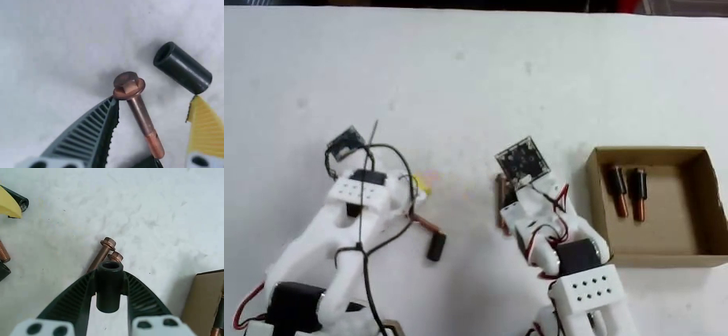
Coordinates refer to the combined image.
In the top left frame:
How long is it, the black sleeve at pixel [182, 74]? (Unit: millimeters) 40 mm
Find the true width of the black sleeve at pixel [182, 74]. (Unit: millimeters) 18 mm
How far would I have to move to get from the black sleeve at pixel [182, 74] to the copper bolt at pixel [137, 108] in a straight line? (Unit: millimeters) 36 mm
